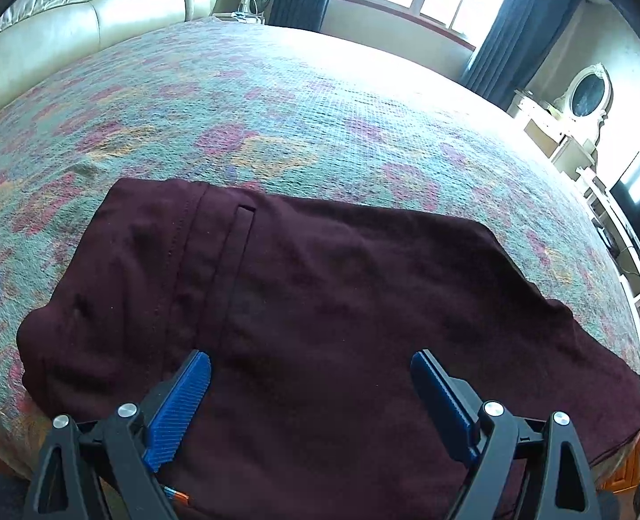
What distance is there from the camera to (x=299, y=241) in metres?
0.150

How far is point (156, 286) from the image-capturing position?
0.356 feet

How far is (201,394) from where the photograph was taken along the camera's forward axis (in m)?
0.089

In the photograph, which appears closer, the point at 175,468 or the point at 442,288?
the point at 175,468

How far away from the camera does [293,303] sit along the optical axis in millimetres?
127

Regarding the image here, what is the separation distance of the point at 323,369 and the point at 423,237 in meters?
0.116

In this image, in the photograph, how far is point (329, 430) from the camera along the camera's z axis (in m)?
0.098

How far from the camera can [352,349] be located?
0.403 ft

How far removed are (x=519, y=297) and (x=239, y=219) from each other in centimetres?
21.4

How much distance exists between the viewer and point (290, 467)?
0.275ft

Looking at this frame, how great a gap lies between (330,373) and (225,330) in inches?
1.96

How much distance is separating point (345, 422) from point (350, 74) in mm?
612

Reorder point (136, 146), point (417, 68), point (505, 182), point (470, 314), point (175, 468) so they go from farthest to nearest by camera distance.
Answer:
point (417, 68)
point (505, 182)
point (136, 146)
point (470, 314)
point (175, 468)

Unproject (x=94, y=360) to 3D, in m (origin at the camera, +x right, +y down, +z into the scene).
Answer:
(-0.098, 0.042, 0.081)

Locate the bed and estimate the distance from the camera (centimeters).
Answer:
(263, 97), 30.5 centimeters

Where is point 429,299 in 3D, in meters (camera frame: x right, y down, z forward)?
(0.067, 0.023, 0.155)

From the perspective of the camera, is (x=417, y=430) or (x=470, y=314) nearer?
(x=417, y=430)

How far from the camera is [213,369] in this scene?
0.331 ft
